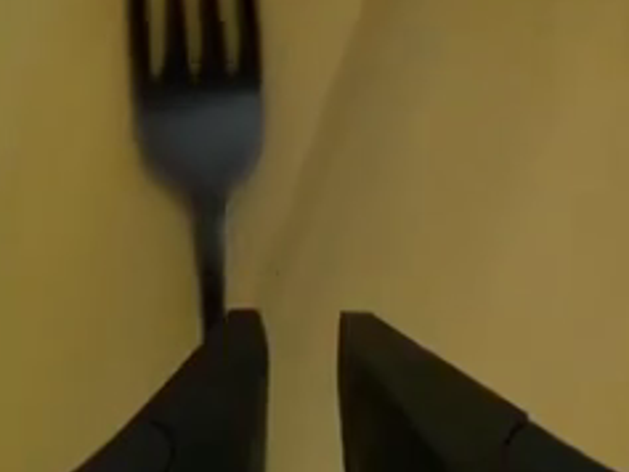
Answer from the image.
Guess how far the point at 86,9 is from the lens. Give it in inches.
6.5
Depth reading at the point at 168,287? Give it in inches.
6.6
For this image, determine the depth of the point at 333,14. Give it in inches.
6.8
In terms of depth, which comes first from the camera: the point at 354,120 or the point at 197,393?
point at 197,393
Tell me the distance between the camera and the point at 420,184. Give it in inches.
7.0
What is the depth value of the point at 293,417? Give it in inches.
6.9
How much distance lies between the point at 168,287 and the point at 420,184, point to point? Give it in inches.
2.2
